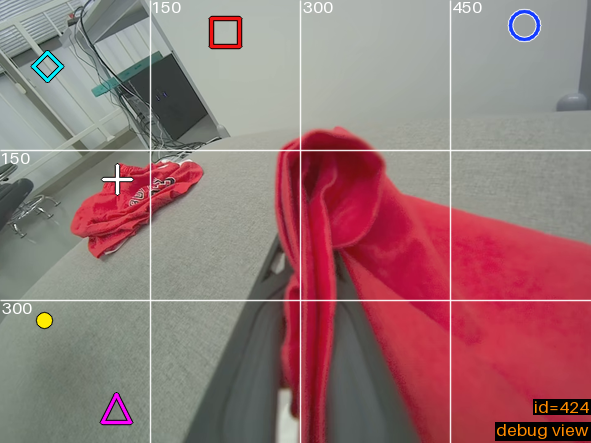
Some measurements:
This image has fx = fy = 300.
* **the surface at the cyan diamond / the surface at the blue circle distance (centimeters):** 311
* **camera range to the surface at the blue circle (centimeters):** 41
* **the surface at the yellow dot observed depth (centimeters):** 34
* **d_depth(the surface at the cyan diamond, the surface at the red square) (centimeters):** 155
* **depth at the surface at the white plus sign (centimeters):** 55
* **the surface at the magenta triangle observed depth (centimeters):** 20
